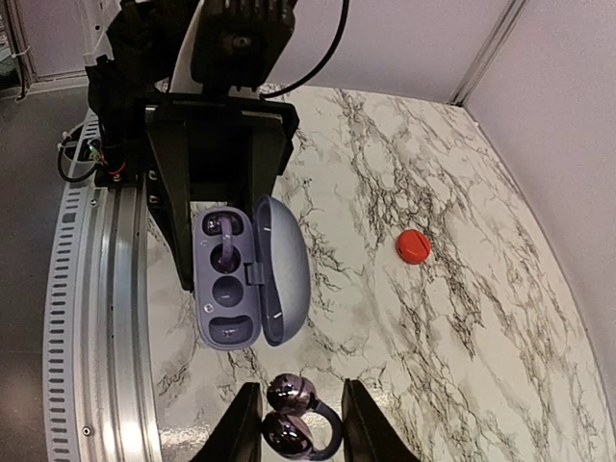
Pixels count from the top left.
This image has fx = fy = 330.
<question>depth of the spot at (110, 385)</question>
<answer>27.2 cm.</answer>
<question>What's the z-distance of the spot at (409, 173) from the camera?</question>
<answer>53.7 cm.</answer>
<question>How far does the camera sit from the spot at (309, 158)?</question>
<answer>49.9 cm.</answer>
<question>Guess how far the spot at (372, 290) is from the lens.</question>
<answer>40.1 cm.</answer>
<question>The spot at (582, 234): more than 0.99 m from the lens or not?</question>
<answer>No.</answer>
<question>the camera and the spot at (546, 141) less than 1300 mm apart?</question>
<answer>Yes.</answer>
